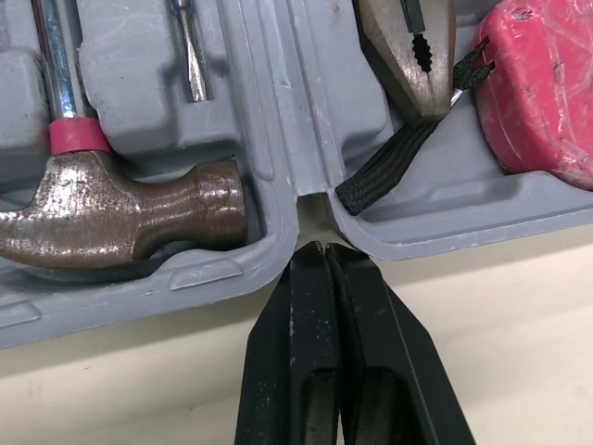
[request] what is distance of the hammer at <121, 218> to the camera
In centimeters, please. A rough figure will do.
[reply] 8
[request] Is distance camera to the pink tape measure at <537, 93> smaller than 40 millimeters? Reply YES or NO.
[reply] NO
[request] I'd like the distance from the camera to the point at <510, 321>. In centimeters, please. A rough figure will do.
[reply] 11
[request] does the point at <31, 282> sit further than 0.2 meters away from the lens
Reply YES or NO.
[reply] NO
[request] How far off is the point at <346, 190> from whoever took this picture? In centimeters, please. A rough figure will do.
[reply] 8
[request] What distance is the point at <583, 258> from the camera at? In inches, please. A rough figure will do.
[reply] 4
